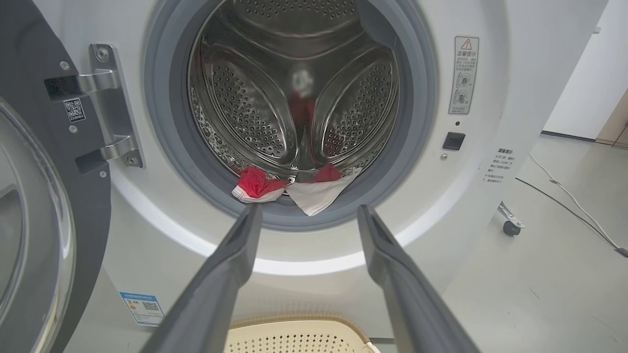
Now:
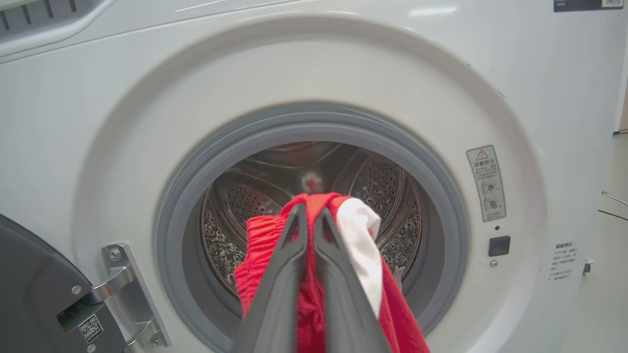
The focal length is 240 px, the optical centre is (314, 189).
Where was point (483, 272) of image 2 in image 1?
[432, 163]
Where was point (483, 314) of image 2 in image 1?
[421, 202]
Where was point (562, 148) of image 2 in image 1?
[534, 57]
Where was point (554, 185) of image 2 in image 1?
[516, 90]
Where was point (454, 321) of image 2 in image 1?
[396, 203]
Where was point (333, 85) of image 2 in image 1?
out of view
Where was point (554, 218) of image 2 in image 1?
[505, 123]
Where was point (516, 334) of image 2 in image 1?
[442, 222]
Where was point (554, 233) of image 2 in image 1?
[500, 137]
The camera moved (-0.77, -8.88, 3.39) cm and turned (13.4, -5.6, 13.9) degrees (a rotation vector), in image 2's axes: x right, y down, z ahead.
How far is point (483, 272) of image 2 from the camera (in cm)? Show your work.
In image 1: (432, 163)
Lens distortion: small
Without the rotation = (432, 163) rotated by (-13.4, 5.6, -13.9) degrees = (457, 187)
Disparity in y = 187 − 272 = -85 px
Pixels from centre = 187 − 189 = -2 px
Depth = (focal length × move down − pixels from centre × move ahead) ÷ disparity = (240 × (-8.88) − (-2) × 3.39) ÷ (-85) = (-2131.2 − (-6.78)) ÷ (-85) = -2124.42 ÷ (-85) = 25.0 cm
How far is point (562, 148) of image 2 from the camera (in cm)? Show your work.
In image 1: (534, 57)
Lens distortion: too large to triangulate
Depth ≈ 18.7 cm
